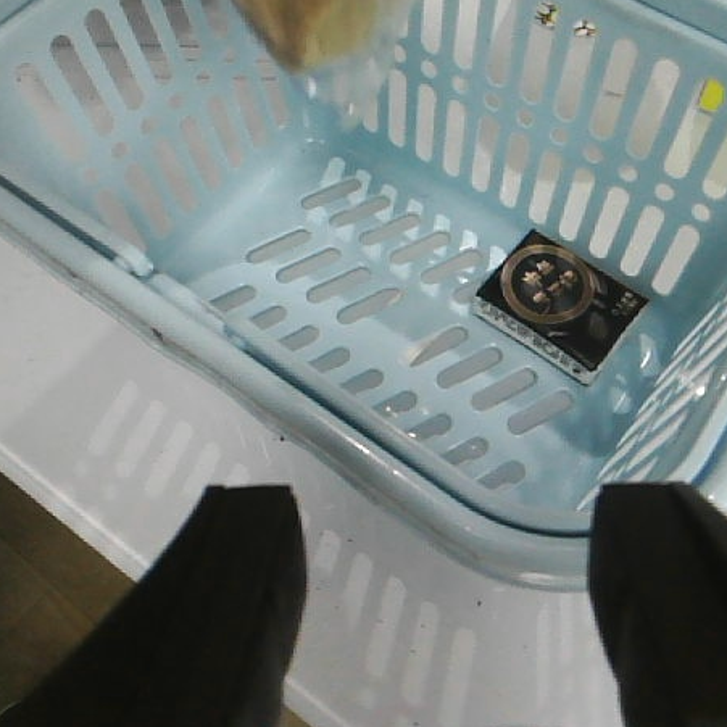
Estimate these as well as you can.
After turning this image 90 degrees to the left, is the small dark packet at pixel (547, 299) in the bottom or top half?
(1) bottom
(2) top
2

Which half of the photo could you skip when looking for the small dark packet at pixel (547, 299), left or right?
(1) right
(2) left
2

